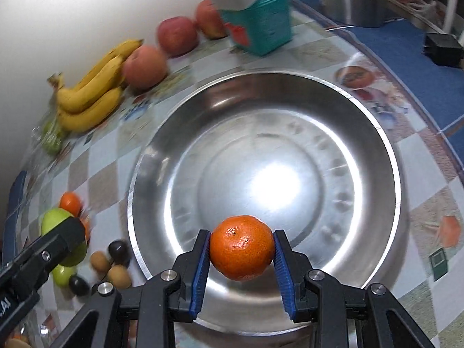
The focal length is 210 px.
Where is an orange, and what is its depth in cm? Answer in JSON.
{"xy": [241, 242], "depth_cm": 10.1}
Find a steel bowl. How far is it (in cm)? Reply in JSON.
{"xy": [283, 148], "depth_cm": 19.1}
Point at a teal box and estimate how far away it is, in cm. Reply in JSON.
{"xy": [258, 29], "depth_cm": 21.0}
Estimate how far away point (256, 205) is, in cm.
17.9
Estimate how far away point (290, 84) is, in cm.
18.7
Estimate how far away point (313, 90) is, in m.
0.178
